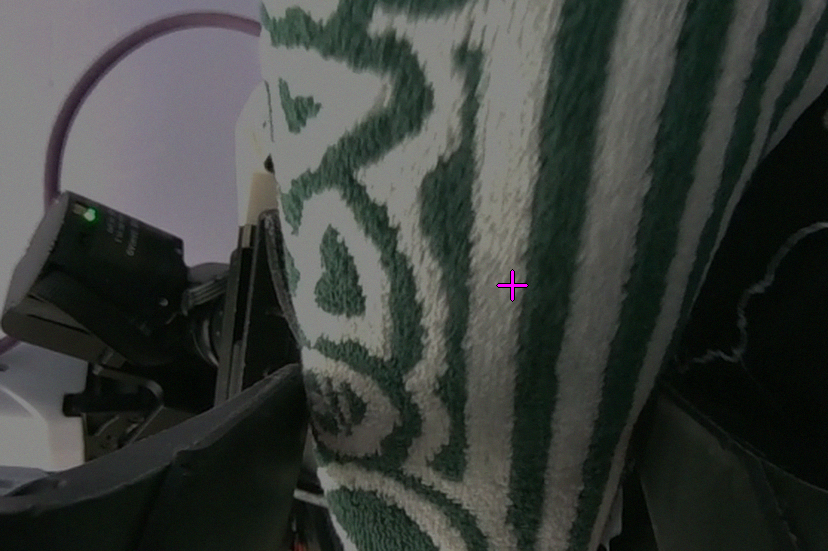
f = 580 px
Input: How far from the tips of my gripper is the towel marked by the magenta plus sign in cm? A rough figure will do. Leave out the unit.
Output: 6
